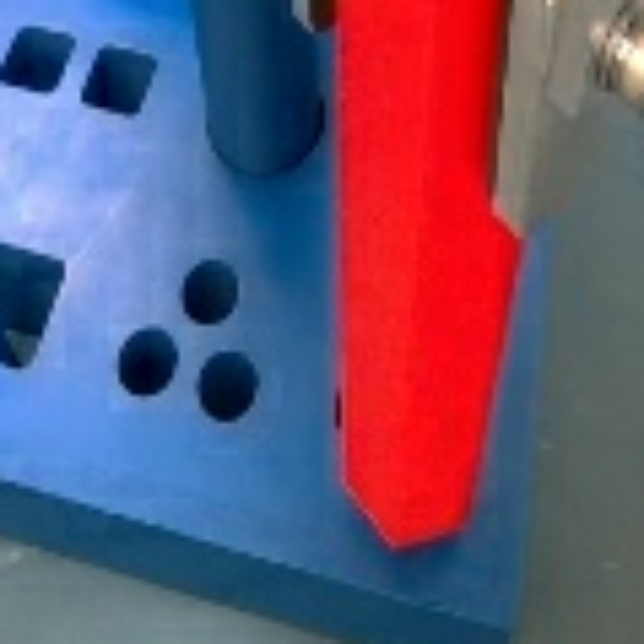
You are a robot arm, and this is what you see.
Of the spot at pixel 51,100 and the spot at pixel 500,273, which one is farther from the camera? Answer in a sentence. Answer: Measured from the camera, the farther of the spot at pixel 500,273 and the spot at pixel 51,100 is the spot at pixel 51,100.
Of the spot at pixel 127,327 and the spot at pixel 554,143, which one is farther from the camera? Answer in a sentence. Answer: Measured from the camera, the farther of the spot at pixel 554,143 and the spot at pixel 127,327 is the spot at pixel 127,327.
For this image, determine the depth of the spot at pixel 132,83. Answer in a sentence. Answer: From the viewpoint of this photo, the spot at pixel 132,83 is 0.33 m away.
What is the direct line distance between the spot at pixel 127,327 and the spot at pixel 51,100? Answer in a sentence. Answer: The 3D distance between the spot at pixel 127,327 and the spot at pixel 51,100 comes to 0.08 m.
